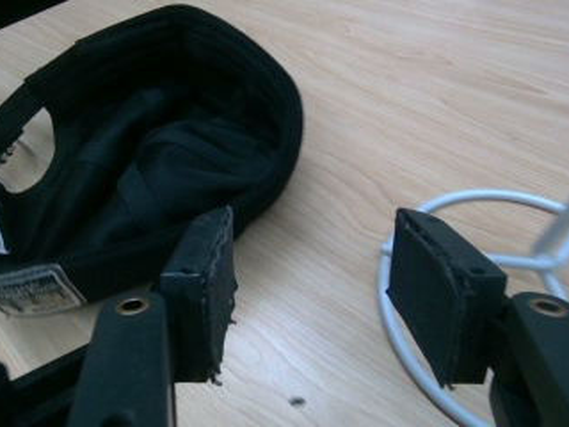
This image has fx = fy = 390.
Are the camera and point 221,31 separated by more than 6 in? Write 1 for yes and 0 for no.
1
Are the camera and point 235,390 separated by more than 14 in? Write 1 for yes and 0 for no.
0
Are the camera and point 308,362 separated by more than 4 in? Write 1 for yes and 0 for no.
1
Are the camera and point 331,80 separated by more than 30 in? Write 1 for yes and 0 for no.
0
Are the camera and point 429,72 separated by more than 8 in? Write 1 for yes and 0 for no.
1
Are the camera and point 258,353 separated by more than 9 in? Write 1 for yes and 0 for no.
0
